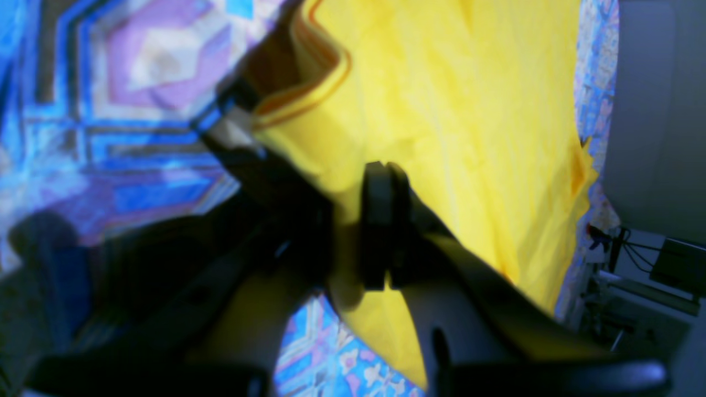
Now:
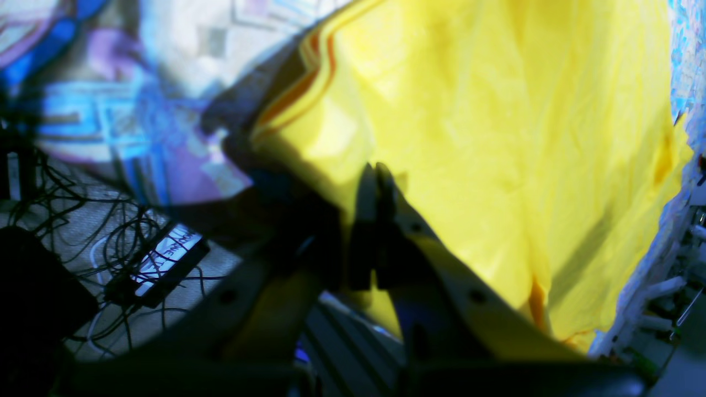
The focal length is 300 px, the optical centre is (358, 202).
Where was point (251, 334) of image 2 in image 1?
on the gripper
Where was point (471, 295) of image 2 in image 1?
on the gripper
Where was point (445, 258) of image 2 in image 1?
on the gripper
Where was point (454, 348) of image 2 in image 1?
on the gripper
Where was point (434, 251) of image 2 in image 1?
on the gripper
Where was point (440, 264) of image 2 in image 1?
on the gripper
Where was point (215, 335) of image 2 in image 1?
on the gripper
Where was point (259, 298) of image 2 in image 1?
on the gripper
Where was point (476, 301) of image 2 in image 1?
on the gripper
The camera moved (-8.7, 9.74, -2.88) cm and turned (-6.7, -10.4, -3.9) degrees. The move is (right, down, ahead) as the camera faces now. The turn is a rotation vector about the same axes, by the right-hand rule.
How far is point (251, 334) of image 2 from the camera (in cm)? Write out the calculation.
Same point in image 1: it moves with the camera, so can't triangulate
Estimated depth ≈ 5.9 cm
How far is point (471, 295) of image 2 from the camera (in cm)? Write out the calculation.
Same point in image 1: it moves with the camera, so can't triangulate
Estimated depth ≈ 6.4 cm
